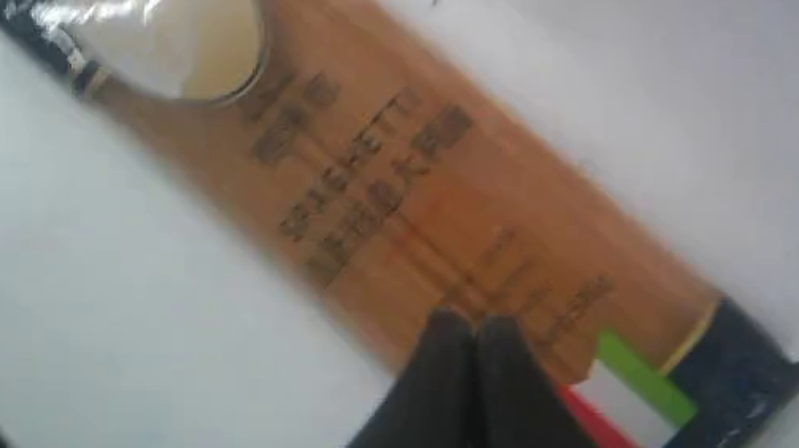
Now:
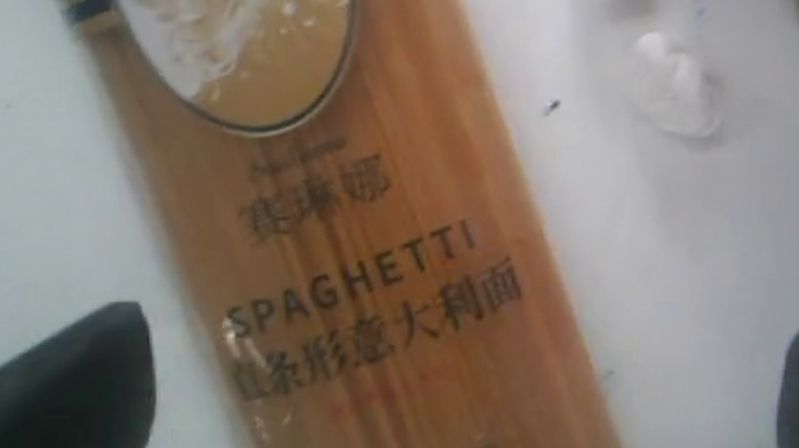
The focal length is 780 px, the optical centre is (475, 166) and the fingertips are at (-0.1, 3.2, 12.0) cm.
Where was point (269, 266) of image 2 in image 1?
[289, 182]
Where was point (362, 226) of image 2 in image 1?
[336, 123]
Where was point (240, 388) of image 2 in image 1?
[319, 278]
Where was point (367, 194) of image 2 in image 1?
[328, 100]
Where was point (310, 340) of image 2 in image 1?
[342, 218]
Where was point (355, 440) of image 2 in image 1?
[410, 272]
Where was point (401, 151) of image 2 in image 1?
[336, 63]
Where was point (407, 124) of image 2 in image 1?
[331, 44]
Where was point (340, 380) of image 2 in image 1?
[378, 235]
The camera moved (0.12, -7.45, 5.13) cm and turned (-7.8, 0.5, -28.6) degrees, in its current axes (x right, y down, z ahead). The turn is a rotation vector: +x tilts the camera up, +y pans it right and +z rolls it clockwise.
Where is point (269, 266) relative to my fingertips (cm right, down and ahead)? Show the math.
In image 1: (289, 182)
Lens distortion: small
Without the rotation = (289, 182) rotated by (7.8, -0.5, 28.6) degrees = (321, -15)
Shift in y = -15 - 266 = -281 px
Pixels from centre = -15 - 166 = -181 px
Depth = (focal length * move down - pixels from centre * move ahead) / shift = (780 * (-7.45) - (-181) * 5.13) / (-281) = (-5811 - (-928.53)) / (-281) = -4882.47 / (-281) = 17.4 cm
Right of the camera = (x - centre x) * depth / focal length = (269 - 475) * 17.4 / 780 = -4.6 cm
Down from the camera = (y - centre y) * depth / focal length = (266 - 166) * 17.4 / 780 = 2.2 cm
From the fingertips = (right, down, depth) - fingertips = (-4.6, 2.2, 17.4) - (-0.1, 3.2, 12.0) = (-4.5, -1.0, 5.4) cm
If I closed now, would that point be between the fingertips? no
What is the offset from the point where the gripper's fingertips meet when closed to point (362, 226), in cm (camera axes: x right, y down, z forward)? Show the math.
In image 1: (336, 123)
Lens distortion: small
Without the rotation = (336, 123) rotated by (7.8, -0.5, 28.6) degrees = (391, -46)
Shift in y = -46 - 226 = -272 px
Pixels from centre = -46 - 166 = -212 px
Depth = (focal length * move down - pixels from centre * move ahead) / shift = (780 * (-7.45) - (-212) * 5.13) / (-272) = (-5811 - (-1087.56)) / (-272) = -4723.44 / (-272) = 17.4 cm
Right of the camera = (x - centre x) * depth / focal length = (362 - 475) * 17.4 / 780 = -2.5 cm
Down from the camera = (y - centre y) * depth / focal length = (226 - 166) * 17.4 / 780 = 1.3 cm
From the fingertips = (right, down, depth) - fingertips = (-2.5, 1.3, 17.4) - (-0.1, 3.2, 12.0) = (-2.4, -1.9, 5.4) cm
If I closed now, would that point be between the fingertips? no
